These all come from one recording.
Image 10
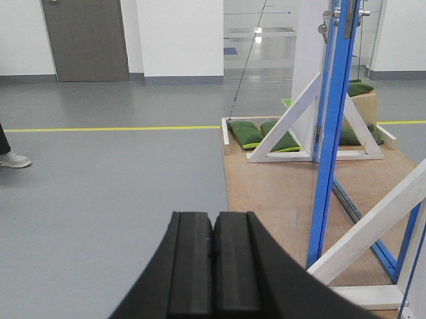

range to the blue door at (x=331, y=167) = 3 ft
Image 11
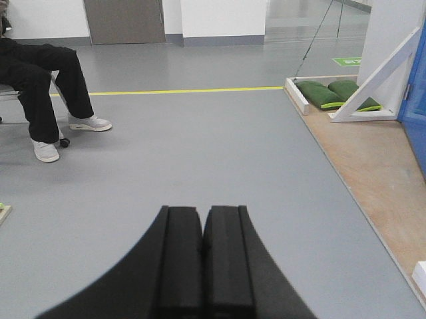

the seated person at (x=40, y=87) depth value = 5 ft
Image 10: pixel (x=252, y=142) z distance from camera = 7 ft
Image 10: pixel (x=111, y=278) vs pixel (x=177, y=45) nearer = pixel (x=111, y=278)
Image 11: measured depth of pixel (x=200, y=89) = 9 ft
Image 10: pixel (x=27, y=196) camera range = 6 ft
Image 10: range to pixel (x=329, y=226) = 5 ft
